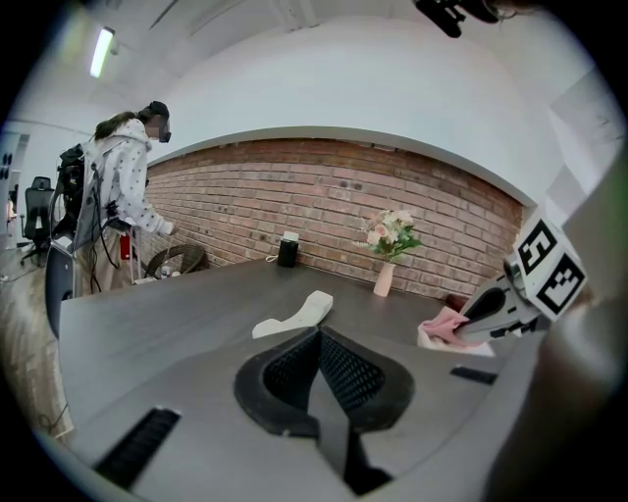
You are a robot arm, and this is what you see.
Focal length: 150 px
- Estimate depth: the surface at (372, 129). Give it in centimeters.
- 50.2 centimeters
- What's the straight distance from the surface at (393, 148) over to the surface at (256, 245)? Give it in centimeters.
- 91.4 centimeters
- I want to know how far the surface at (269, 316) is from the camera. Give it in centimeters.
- 27.8 centimeters
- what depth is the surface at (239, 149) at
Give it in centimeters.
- 82.1 centimeters
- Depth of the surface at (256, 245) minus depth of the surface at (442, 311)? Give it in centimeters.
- 65.3 centimeters
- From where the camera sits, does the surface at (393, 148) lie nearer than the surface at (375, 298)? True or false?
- false
